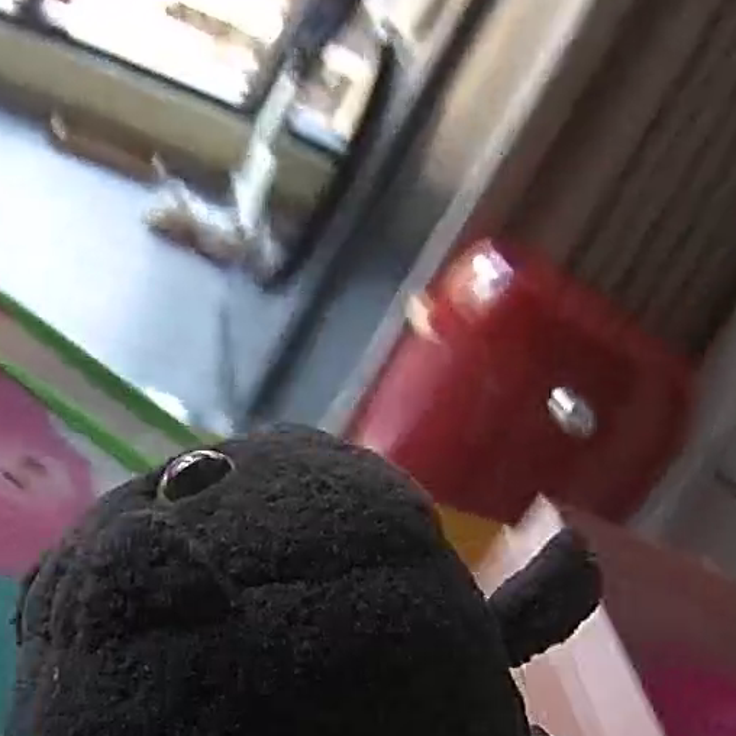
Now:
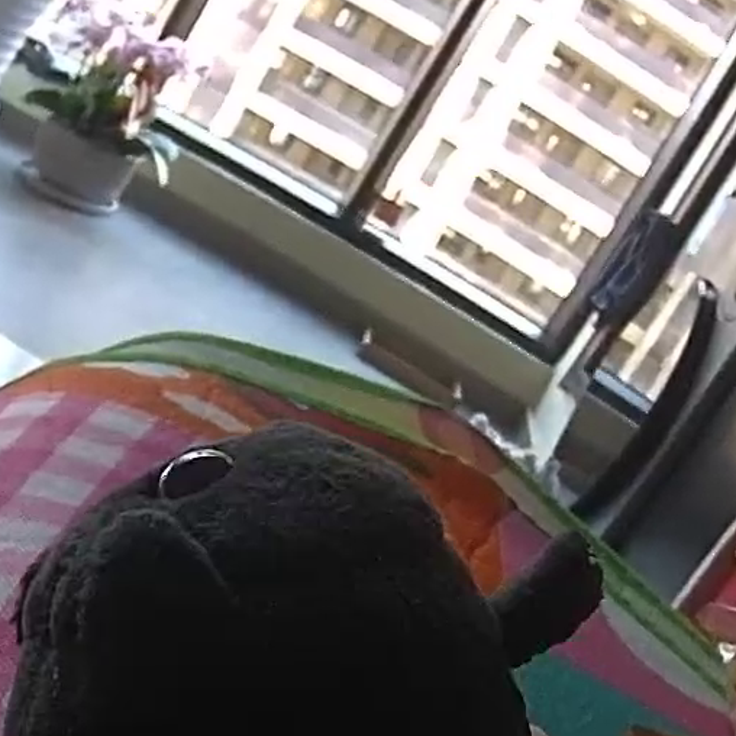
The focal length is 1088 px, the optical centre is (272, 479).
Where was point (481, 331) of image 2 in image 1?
[170, 101]
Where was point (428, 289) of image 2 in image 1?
[112, 68]
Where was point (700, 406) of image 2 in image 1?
[390, 147]
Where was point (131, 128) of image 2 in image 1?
out of view
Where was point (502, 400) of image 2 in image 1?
[201, 168]
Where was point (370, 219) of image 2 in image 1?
[49, 7]
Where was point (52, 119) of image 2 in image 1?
out of view
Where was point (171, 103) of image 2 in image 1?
out of view
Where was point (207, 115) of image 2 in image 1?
out of view
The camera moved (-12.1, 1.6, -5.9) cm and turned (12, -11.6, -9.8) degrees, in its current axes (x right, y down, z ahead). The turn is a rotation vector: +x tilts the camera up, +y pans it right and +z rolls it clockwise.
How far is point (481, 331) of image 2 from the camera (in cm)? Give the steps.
Same point in image 1: (170, 101)
Lens distortion: too large to triangulate
Estimated depth ≈ 287.7 cm
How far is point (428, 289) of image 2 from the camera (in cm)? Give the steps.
Same point in image 1: (112, 68)
Lens distortion: too large to triangulate
Estimated depth ≈ 289.8 cm
